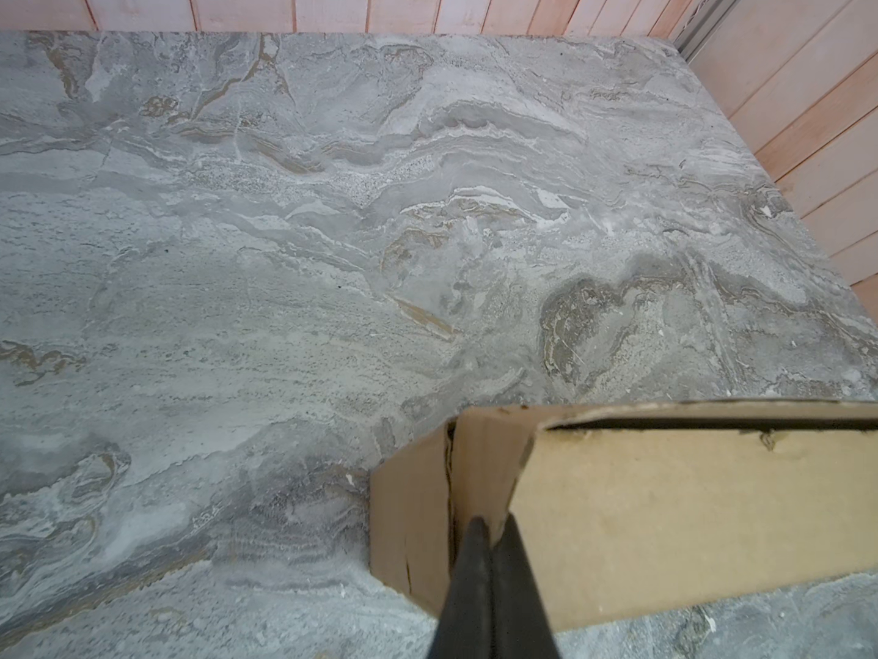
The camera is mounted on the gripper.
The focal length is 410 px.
**Question:** Could you estimate how far the box at x=675, y=504 is from the fingertips of the gripper? Measure in mm.
**Answer:** Right now, the box at x=675, y=504 is 74 millimeters from the gripper tips.

